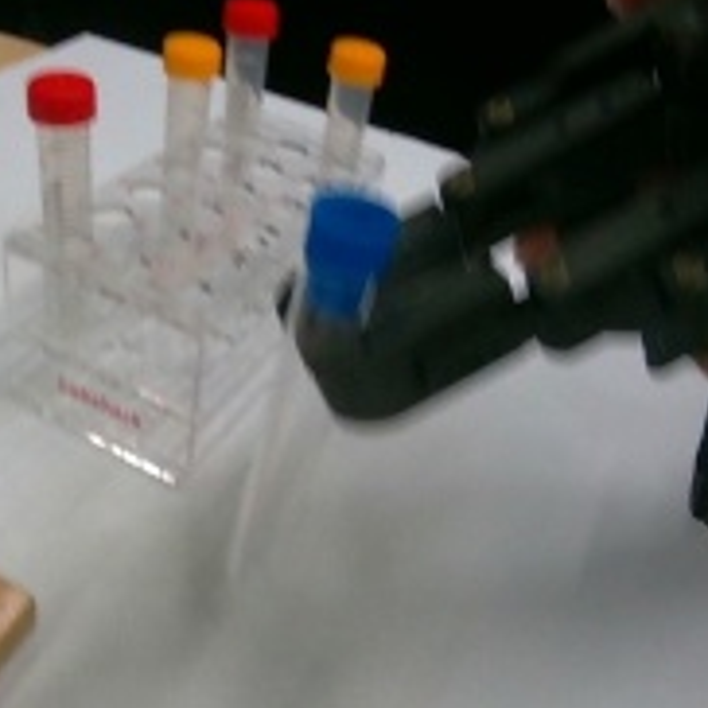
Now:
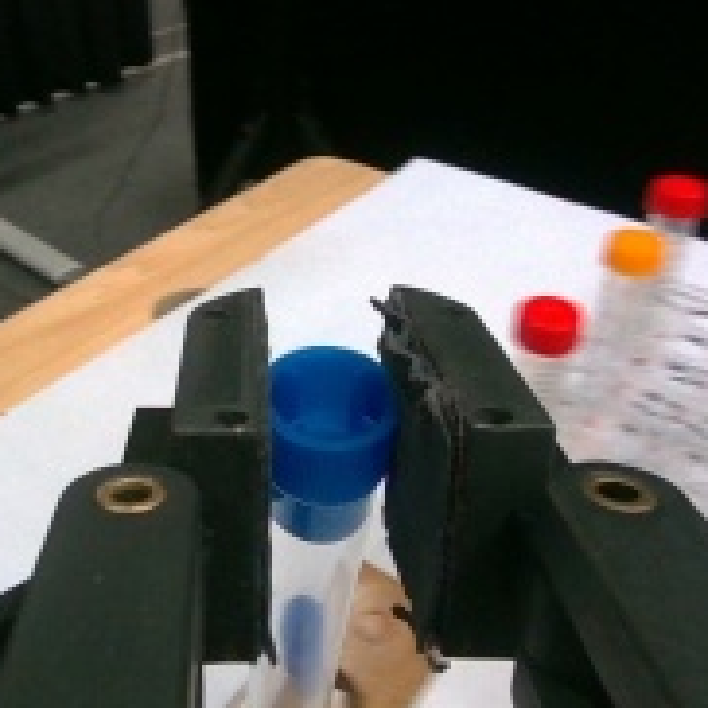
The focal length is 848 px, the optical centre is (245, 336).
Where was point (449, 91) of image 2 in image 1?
[165, 4]
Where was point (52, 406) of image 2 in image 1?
out of view
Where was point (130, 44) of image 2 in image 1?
out of view
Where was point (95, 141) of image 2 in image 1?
out of view
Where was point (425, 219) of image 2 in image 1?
hidden
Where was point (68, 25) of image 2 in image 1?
out of view
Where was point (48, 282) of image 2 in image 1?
out of view
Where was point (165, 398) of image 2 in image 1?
out of view
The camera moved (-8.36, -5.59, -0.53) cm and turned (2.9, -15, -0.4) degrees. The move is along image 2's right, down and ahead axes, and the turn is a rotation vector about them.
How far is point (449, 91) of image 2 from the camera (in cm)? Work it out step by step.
Match in image 1: (165, 4)
Lens distortion: small
Corrected for the turn = (165, 4) rotated by (-2.9, 15, 0.4) degrees = (390, 50)
Shift in x = 390 - 449 = -59 px
Pixels from centre = 390 - 245 = 145 px
Depth = (focal length * move right - pixels from centre * move ahead) / shift = (848 * (-8.36) - 145 * (-0.53)) / (-59) = (-7089.28 - (-76.85)) / (-59) = -7012.43 / (-59) = 118.9 cm
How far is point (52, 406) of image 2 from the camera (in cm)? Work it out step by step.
Match in image 1: out of view, so can't triangulate
Depth by eye: about 43.4 cm
